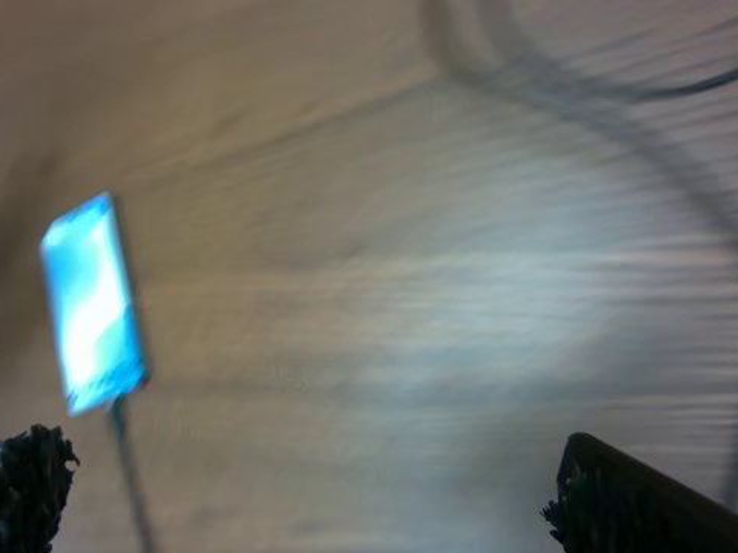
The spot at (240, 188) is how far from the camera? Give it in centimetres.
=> ~35.8 centimetres
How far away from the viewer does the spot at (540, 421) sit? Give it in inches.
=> ~11.1 inches
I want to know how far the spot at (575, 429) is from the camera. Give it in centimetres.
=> ~27.6 centimetres
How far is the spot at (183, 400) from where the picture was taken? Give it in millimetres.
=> ~347 millimetres
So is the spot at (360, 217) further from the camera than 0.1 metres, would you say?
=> yes
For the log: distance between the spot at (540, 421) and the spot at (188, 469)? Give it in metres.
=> ~0.233 metres
